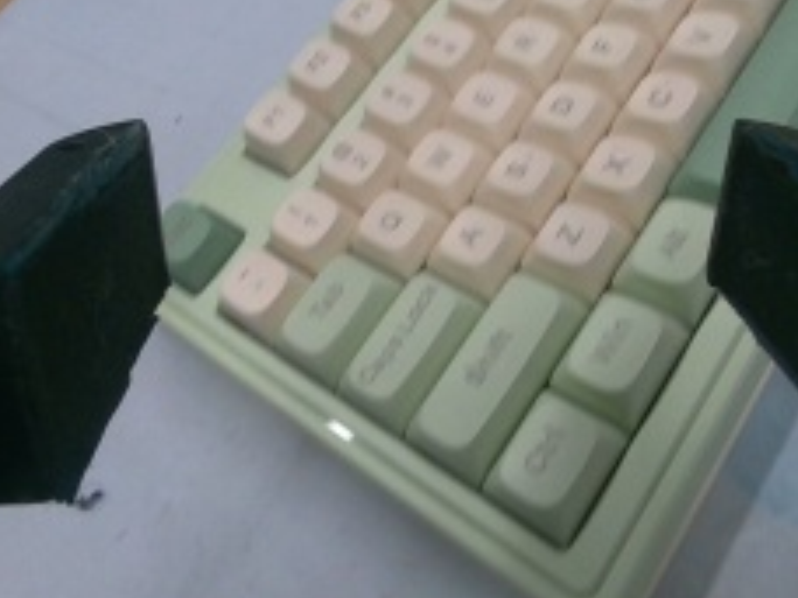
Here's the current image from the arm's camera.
### How long is the Shift key seen at (467, 417), in cm? A rough figure will do.
4 centimeters

